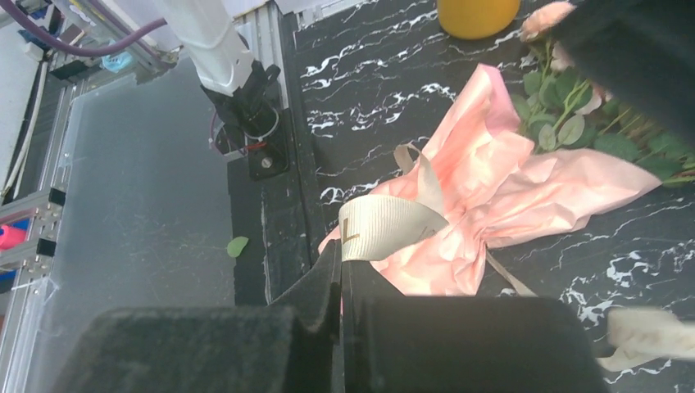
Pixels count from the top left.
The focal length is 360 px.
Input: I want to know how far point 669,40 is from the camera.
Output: 105 millimeters or so.
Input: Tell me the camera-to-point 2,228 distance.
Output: Roughly 703 millimeters.
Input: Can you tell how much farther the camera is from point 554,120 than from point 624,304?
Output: Something like 66 millimeters.
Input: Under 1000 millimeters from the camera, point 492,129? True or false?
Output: True
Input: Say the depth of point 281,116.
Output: Estimated at 616 millimeters.
